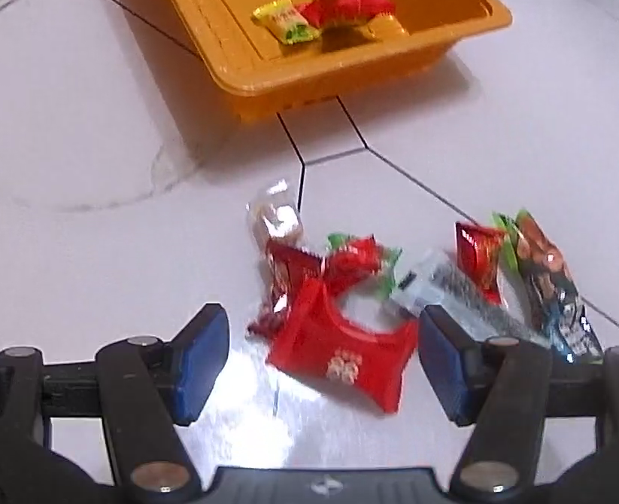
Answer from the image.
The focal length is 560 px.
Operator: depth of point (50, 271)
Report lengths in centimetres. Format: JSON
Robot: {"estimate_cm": 27}
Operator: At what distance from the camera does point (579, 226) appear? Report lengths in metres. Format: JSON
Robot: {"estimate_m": 0.36}
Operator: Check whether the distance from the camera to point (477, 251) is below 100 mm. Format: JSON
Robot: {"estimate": false}
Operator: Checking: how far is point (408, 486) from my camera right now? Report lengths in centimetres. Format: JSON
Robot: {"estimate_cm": 6}
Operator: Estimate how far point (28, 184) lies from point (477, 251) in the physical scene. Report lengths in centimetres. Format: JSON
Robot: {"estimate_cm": 26}
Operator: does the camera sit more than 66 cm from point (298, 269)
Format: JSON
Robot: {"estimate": false}
